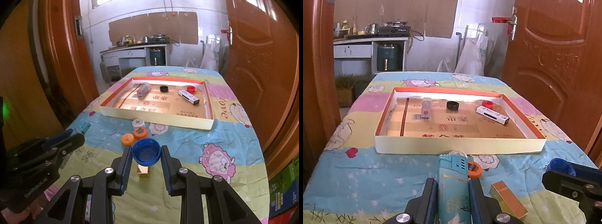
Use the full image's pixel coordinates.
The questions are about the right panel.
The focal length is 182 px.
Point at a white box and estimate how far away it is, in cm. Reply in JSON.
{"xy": [492, 116], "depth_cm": 40.6}
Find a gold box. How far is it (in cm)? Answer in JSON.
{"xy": [509, 199], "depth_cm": 20.5}
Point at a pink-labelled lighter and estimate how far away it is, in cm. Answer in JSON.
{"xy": [426, 109], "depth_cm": 36.3}
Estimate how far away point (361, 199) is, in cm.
19.1
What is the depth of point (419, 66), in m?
2.065
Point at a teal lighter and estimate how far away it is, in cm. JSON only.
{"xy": [453, 213], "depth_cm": 10.7}
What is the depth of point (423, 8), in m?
1.739
